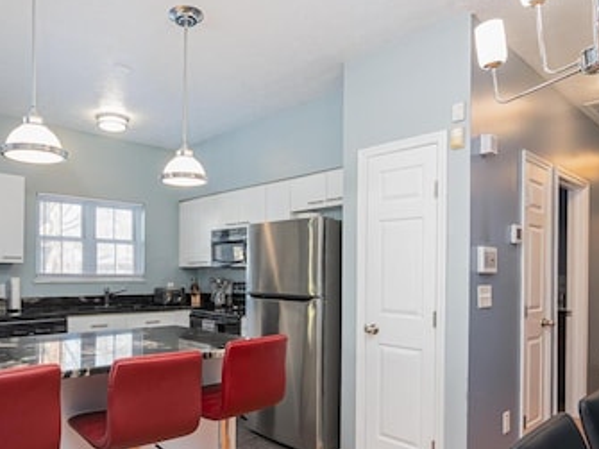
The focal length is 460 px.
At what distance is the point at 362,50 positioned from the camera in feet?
10.9

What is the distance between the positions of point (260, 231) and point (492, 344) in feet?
5.96

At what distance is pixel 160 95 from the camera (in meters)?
3.89

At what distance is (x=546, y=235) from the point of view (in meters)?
3.81

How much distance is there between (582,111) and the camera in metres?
4.52

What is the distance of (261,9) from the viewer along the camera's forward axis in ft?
9.05

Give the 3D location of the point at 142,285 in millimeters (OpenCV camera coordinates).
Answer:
(-1866, 719, 5157)

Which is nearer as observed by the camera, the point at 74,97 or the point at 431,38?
the point at 431,38

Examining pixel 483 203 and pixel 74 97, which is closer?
pixel 483 203

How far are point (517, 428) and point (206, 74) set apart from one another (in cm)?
330

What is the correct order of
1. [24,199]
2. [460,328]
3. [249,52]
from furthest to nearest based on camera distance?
[24,199] → [249,52] → [460,328]

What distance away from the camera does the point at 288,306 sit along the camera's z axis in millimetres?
3490

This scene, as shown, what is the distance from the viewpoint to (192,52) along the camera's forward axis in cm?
321

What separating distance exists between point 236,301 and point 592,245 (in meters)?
3.41

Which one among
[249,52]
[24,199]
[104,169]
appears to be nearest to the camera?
[249,52]

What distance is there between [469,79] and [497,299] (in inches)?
51.5

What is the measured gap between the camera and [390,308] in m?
3.07

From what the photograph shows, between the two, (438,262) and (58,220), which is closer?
(438,262)

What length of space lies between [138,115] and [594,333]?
4811 millimetres

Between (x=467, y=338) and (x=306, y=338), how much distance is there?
1.10 meters

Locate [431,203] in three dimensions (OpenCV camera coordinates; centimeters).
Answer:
(75, -11, 295)

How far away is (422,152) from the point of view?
302cm

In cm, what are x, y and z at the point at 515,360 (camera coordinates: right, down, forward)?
(138, 91, 325)
